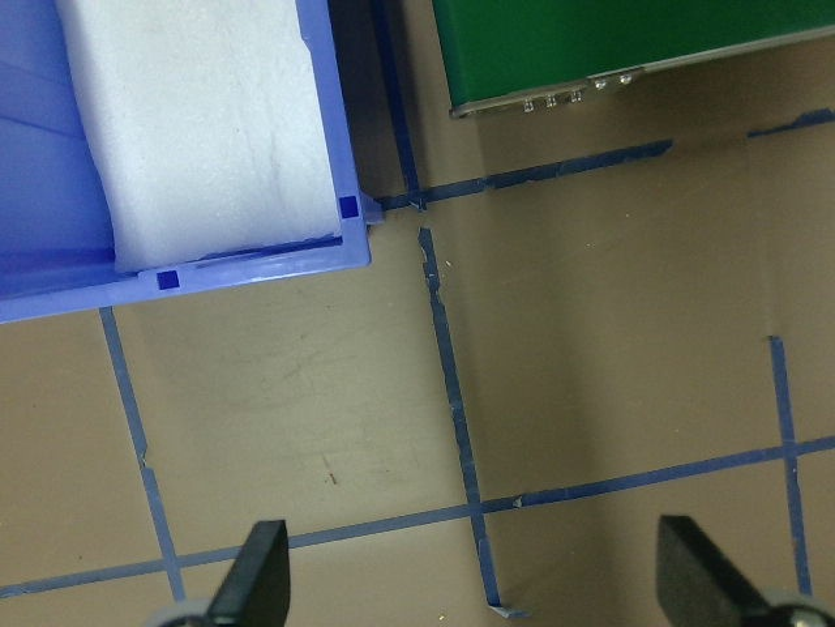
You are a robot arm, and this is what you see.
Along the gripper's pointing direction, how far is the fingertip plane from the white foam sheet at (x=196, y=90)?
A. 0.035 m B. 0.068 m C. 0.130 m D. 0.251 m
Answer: D
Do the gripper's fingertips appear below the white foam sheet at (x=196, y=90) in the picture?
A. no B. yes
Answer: B
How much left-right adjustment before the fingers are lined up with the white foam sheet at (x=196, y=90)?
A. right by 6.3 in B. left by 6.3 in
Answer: B
